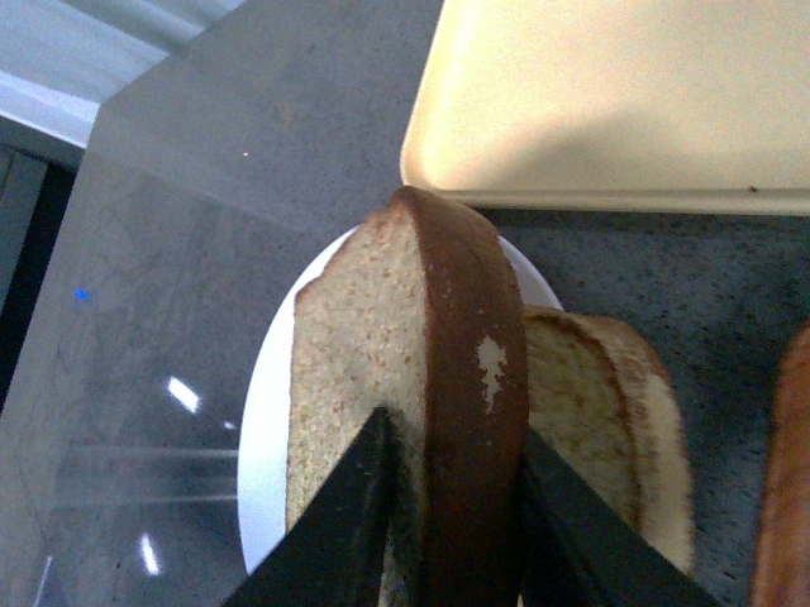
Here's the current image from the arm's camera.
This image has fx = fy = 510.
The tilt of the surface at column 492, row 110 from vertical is 90°.
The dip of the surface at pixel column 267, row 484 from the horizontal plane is 8°.
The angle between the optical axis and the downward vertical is 47°.
